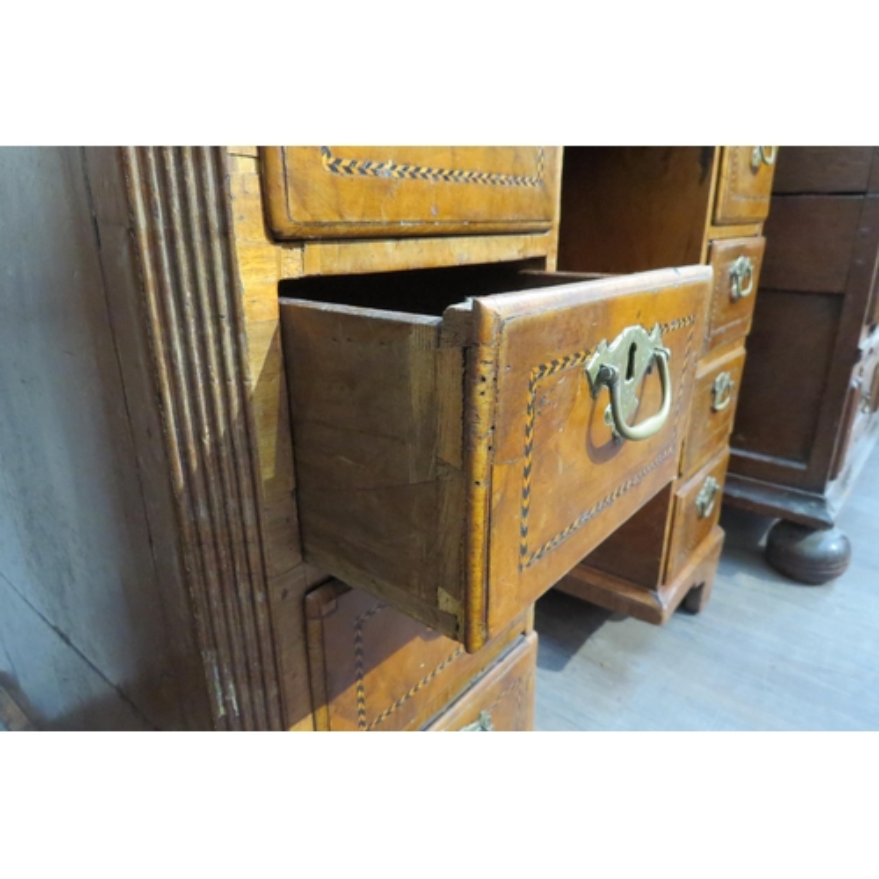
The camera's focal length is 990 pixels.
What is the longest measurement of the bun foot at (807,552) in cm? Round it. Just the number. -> 13
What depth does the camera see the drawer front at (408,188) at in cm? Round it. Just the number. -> 65
